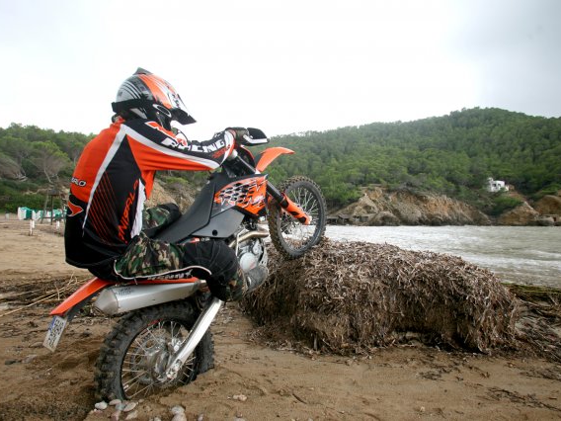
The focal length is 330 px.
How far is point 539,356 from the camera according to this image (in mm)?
3191

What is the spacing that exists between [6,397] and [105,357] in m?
0.82

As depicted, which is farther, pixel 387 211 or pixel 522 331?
pixel 387 211

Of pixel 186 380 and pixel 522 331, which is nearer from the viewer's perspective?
pixel 186 380

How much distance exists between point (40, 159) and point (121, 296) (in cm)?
4782

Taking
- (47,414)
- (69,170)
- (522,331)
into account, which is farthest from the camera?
(69,170)

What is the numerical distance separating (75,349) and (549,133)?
326 ft

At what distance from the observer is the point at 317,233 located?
171 inches

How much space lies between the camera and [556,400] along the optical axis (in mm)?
2383

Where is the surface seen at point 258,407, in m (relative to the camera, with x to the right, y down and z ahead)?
(-0.14, 1.25, 2.12)

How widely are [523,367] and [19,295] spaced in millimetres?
6204

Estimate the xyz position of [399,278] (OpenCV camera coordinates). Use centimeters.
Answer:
(122, 69, 344)

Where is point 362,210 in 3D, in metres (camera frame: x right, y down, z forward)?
(10.97, 0.07, 44.65)

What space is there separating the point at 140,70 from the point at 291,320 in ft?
8.53

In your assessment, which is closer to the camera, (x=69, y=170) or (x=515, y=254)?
(x=515, y=254)

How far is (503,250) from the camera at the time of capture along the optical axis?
12.4 metres

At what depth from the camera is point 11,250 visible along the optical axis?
30.9 feet

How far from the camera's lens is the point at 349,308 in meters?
3.19

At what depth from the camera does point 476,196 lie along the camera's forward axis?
6456 cm

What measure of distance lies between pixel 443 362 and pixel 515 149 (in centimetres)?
9396

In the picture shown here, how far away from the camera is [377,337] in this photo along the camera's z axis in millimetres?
3247

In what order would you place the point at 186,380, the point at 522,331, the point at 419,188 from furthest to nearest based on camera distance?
the point at 419,188
the point at 522,331
the point at 186,380

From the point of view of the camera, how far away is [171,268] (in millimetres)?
2095
